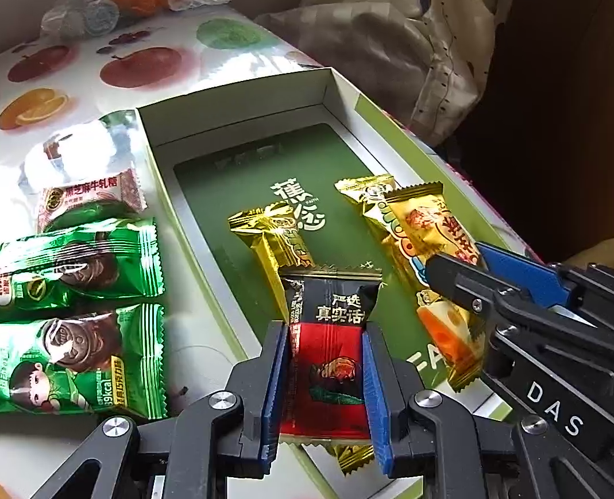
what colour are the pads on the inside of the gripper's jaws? the pads are blue.
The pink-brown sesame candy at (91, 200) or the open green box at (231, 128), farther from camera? the open green box
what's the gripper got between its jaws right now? it's holding a small wrapped snack packet.
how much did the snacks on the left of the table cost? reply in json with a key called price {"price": "can't tell from the photo"}
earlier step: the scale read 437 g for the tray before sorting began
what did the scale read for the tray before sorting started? it read 437 g.
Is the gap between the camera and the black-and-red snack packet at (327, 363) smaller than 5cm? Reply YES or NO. NO
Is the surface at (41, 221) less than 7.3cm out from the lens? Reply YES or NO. NO
